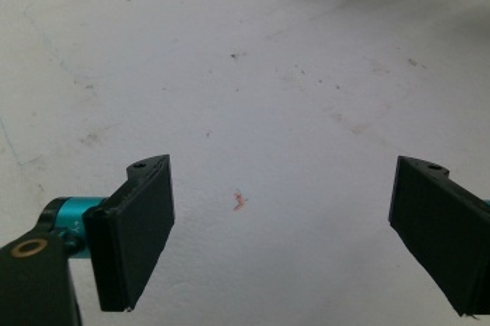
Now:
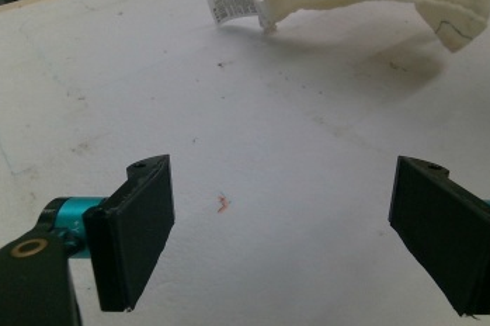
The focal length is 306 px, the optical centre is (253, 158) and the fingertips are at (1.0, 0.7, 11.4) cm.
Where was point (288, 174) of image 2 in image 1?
[306, 172]
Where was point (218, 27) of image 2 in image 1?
[230, 17]
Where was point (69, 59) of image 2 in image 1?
[76, 46]
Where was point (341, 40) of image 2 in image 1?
[359, 33]
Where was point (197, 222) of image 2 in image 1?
[212, 220]
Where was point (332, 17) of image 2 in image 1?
[351, 7]
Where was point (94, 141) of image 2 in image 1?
[104, 132]
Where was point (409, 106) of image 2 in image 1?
[430, 104]
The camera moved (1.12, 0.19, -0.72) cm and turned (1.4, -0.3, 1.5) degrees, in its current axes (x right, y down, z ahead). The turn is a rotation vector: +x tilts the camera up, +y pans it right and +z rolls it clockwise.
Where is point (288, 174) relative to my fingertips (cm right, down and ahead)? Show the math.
In image 1: (306, 172)
Lens distortion: small
Without the rotation = (306, 172) rotated by (-1.4, 0.3, -1.5) degrees = (308, 178)
Shift in x = 308 - 288 = 20 px
Pixels from centre = 308 - 253 = 55 px
Depth = (focal length * move right - pixels from centre * move ahead) / shift = (306 * 1.12 - 55 * (-0.72)) / 20 = (342.72 - (-39.6)) / 20 = 382.32 / 20 = 19.1 cm
Right of the camera = (x - centre x) * depth / focal length = (288 - 253) * 19.1 / 306 = 2.2 cm
Down from the camera = (y - centre y) * depth / focal length = (174 - 158) * 19.1 / 306 = 1.0 cm
From the fingertips = (right, down, depth) - fingertips = (2.2, 1.0, 19.1) - (1.0, 0.7, 11.4) = (1.2, 0.3, 7.7) cm
Between the fingers? no
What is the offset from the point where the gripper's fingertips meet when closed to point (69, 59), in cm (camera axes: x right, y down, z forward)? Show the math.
In image 1: (76, 46)
Lens distortion: small
Without the rotation = (76, 46) rotated by (-1.4, 0.3, -1.5) degrees = (77, 59)
Shift in x = 77 - 69 = 8 px, too small to triangulate
Depth: about 27.5 cm
Right of the camera: about -16.7 cm
Down from the camera: about -9.0 cm
From the fingertips = (right, down, depth) - fingertips = (-16.7, -9.0, 27.5) - (1.0, 0.7, 11.4) = (-17.7, -9.7, 16.1) cm
Between the fingers? no
